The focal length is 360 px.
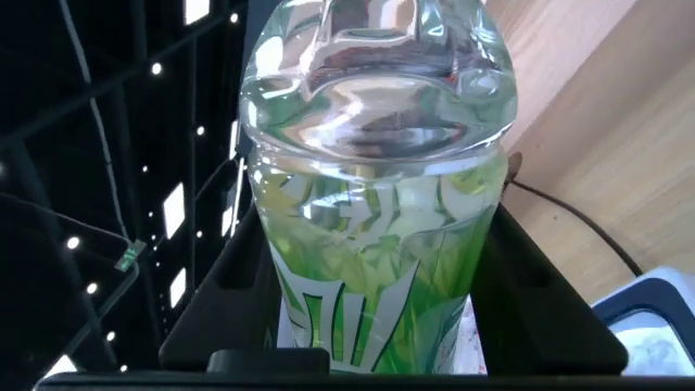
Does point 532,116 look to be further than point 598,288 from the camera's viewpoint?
Yes

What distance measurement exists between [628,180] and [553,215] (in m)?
0.089

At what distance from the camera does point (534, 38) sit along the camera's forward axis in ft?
1.345

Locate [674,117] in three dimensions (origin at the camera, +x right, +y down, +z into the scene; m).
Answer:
(0.258, -0.063, 0.277)

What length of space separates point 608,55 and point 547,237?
0.684 ft

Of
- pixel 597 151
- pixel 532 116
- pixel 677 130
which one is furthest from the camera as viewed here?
pixel 532 116

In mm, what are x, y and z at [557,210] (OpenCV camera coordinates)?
(224, 14, 374)

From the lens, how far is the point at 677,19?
1.015 ft

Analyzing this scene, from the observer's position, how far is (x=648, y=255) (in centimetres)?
26.1

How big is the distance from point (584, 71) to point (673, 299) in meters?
0.337

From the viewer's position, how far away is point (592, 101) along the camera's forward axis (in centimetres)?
37.9

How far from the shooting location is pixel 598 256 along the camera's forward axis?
0.984 ft

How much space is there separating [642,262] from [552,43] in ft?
0.892

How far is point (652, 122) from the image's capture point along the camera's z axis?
29.5 cm

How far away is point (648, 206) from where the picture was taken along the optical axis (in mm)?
274

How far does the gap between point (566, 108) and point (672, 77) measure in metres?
0.132

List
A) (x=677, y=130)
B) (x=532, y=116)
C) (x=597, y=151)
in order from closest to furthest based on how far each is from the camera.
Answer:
(x=677, y=130) → (x=597, y=151) → (x=532, y=116)

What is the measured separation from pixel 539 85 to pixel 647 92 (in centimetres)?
14.7

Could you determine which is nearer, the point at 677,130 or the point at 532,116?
the point at 677,130

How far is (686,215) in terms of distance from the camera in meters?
0.246

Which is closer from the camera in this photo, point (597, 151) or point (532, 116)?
point (597, 151)

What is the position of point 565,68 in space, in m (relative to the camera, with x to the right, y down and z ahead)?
(0.266, -0.156, 0.428)

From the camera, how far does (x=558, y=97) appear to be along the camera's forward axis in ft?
1.463
